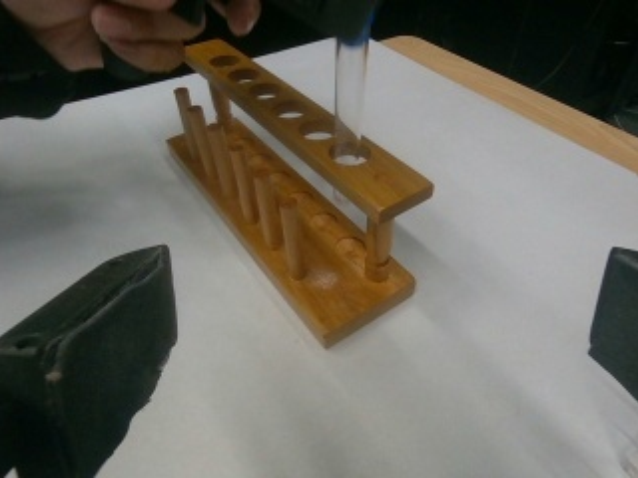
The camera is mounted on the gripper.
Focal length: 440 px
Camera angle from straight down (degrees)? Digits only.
46
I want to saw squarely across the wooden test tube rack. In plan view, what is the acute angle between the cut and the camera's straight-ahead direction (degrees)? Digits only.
56
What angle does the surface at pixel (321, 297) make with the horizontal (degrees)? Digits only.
1
